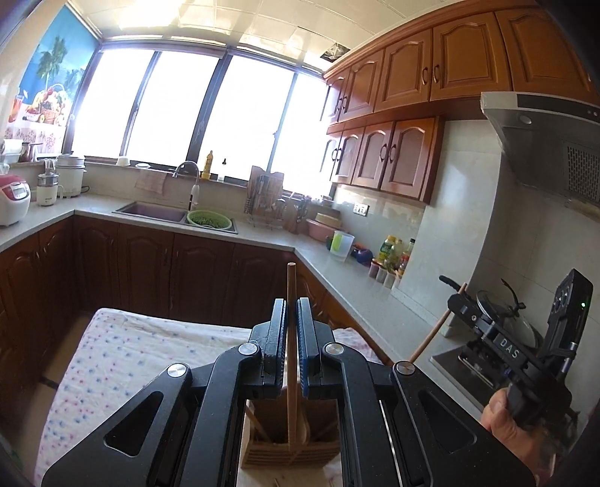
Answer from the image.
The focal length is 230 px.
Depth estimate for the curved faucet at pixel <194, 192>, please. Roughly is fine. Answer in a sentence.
The picture puts the curved faucet at pixel <194, 192> at a depth of 5 feet.

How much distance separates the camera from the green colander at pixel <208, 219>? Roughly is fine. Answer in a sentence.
Measured from the camera, the green colander at pixel <208, 219> is 5 feet away.

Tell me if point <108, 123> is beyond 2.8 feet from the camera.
Yes.

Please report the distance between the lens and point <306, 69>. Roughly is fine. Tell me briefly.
Looking through the camera, point <306, 69> is about 6 feet away.

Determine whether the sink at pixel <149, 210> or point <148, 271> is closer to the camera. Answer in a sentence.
The nearer to the camera, of the sink at pixel <149, 210> and point <148, 271>, is point <148, 271>.

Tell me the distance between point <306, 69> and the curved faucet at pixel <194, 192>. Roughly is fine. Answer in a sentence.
Taking depth into account, point <306, 69> and the curved faucet at pixel <194, 192> are 5 feet apart.

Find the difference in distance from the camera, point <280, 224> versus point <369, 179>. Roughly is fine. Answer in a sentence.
Relative to the camera, point <280, 224> is deeper than point <369, 179> by 2 feet.

